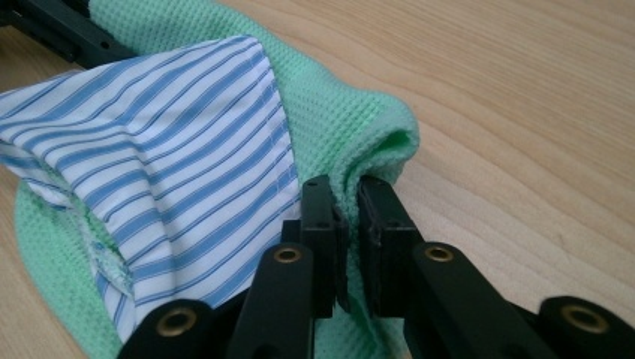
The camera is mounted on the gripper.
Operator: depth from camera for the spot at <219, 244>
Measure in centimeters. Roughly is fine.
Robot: 10
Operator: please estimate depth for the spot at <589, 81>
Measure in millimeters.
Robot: 147
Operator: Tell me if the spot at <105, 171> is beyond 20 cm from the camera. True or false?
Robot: False.
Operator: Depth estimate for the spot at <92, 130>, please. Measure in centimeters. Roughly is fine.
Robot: 11
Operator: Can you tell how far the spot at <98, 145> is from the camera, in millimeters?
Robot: 104
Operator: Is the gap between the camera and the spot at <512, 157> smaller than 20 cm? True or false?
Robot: True.
